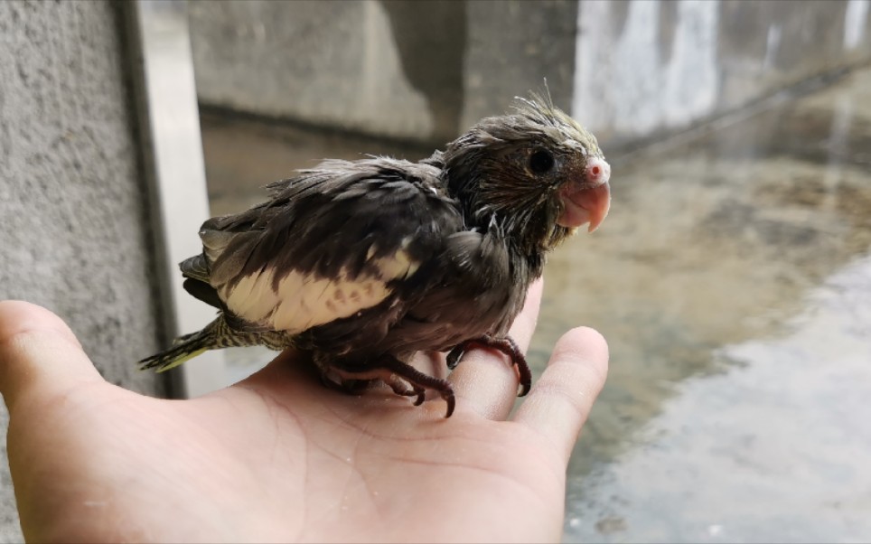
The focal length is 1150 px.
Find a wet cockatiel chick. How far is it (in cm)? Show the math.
Location: (400, 250)
Endpoints: (140, 362), (606, 174)
Span in the image = sqrt((606 - 140)^2 + (362 - 174)^2) = 502 px
Actual span: about 12.0 cm
Depth = focal length * actual span / span in the image = 1150 * 12.0 / 502 = 27.5 cm
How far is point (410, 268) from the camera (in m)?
0.26
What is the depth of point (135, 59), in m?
0.32
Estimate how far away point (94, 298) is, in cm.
32.3
